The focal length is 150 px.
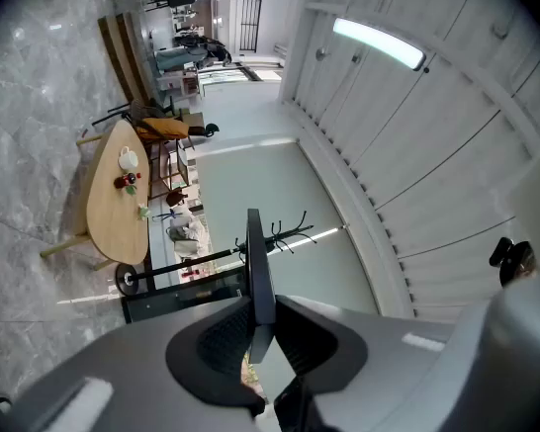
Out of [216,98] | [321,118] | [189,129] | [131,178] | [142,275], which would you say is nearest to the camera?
[131,178]

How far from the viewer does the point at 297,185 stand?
7.151 feet

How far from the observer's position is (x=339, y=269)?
5.769 ft

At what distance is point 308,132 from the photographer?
2430 millimetres

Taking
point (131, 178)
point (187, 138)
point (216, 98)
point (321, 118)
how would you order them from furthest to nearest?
point (216, 98)
point (321, 118)
point (187, 138)
point (131, 178)

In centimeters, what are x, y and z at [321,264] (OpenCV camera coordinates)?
(64.8, 59.6, 174.6)

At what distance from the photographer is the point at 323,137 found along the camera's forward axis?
2319 mm

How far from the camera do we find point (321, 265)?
174.0 cm

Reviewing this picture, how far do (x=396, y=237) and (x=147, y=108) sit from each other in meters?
3.284

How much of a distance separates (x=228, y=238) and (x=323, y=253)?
3.925 ft

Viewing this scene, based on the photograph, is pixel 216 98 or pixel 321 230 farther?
pixel 216 98

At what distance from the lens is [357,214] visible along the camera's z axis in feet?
6.232

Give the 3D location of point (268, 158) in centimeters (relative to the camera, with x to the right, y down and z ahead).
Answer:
(-2.0, -91.5, 230.7)

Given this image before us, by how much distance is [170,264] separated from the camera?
1.295 metres

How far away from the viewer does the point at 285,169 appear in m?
2.268

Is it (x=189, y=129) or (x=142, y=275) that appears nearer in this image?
(x=142, y=275)

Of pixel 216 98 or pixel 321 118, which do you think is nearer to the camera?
pixel 321 118

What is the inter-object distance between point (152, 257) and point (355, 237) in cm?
248.7

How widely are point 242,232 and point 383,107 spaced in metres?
2.251

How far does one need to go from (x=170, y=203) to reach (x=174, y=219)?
22.1cm

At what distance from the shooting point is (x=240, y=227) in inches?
70.42

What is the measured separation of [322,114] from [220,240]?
2573 mm

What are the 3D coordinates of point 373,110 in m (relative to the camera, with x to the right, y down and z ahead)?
(1.261, -1.306, 1.425)
